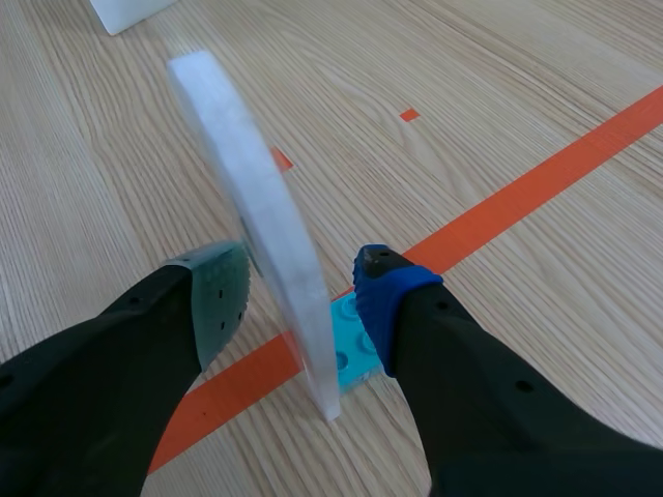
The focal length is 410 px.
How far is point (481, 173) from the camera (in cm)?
22.3
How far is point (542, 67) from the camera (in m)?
0.26
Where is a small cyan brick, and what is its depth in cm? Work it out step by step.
Location: (352, 357)
Endpoints: (332, 302), (362, 381)
Apparent span = sqrt((362 - 332)^2 + (381 - 302)^2) = 85 px
True span ≈ 3.7 cm
Distance from the camera = focal length * true span / apparent span = 410 * 3.7 / 85 = 17.8 cm
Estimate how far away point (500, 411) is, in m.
0.06
